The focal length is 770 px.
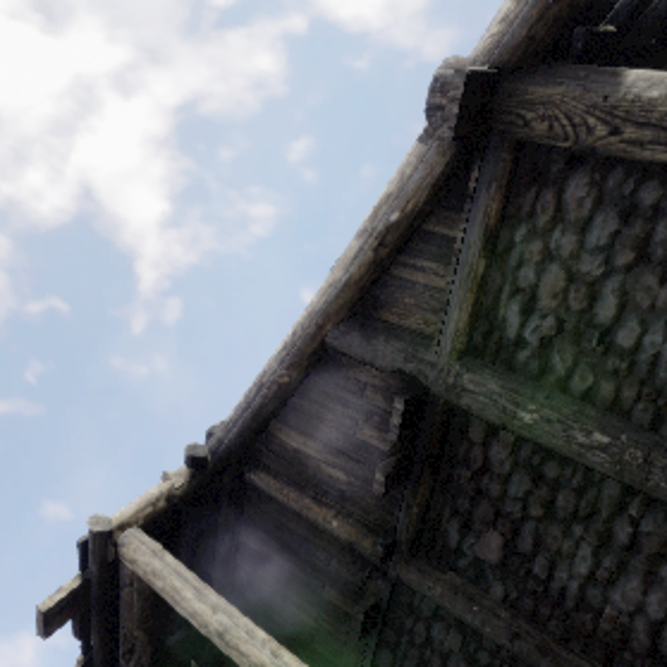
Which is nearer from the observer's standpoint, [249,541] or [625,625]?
[625,625]

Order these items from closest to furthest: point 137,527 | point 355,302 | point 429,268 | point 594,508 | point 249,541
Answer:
point 594,508
point 429,268
point 355,302
point 137,527
point 249,541

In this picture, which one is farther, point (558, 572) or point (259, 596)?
point (259, 596)

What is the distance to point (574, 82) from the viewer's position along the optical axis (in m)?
6.21

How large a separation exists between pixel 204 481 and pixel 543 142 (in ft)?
18.8

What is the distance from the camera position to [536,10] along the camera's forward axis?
20.5 feet

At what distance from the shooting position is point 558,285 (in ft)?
22.1

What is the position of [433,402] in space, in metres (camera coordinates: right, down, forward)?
(0.92, 0.72, 7.66)

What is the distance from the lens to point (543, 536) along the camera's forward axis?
7.37 m

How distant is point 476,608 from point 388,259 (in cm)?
365

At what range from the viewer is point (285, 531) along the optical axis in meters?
9.77

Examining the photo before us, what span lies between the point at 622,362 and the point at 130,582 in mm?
5505

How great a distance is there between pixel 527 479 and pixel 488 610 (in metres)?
1.55

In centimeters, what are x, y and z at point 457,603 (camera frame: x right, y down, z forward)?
(128, 287, 804)

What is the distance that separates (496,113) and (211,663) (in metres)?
9.16

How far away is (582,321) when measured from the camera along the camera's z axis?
6656 millimetres

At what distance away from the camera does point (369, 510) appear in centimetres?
874

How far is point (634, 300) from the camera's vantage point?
6.35 m

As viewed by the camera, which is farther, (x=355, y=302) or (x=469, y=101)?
(x=355, y=302)

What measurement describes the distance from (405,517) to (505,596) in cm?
126

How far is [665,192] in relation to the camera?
6.10 meters

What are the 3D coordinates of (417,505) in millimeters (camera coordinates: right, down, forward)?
(845, 1843, 8109)

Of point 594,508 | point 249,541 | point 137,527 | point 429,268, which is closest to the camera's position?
point 594,508
